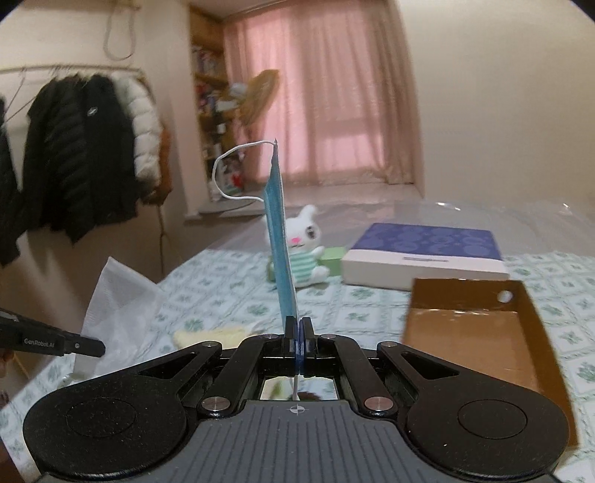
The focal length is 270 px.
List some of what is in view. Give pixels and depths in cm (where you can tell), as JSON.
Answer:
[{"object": "blue face mask", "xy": [281, 242]}, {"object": "open cardboard box", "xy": [480, 342], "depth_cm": 34.6}, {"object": "flat purple-and-white box", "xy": [424, 256], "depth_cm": 53.4}, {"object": "white plush bunny", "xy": [307, 242], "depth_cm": 59.8}, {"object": "patterned bed cover", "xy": [223, 282], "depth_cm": 67.5}]

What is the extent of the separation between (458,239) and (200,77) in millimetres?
2135

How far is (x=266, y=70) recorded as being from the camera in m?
1.521

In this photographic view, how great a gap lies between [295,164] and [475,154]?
1.430m

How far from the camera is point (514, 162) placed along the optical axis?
3.307ft

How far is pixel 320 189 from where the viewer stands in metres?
2.003

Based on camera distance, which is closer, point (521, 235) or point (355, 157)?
point (521, 235)

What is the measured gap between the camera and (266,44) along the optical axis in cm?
184.1

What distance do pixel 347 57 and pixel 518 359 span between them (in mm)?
2205

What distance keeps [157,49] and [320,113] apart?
1.332 metres

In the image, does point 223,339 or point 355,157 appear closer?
point 223,339

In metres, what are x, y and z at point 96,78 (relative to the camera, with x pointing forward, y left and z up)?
(0.769, 0.854, 0.762)

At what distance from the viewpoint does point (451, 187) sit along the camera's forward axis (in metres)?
1.184

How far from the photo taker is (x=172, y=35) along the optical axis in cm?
136.7

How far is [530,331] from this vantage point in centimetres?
30.5

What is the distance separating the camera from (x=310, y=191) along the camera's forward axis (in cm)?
196.0

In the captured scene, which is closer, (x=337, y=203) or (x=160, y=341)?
(x=160, y=341)

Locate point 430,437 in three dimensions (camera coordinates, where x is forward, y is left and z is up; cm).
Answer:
(4.3, -2.7, -3.6)
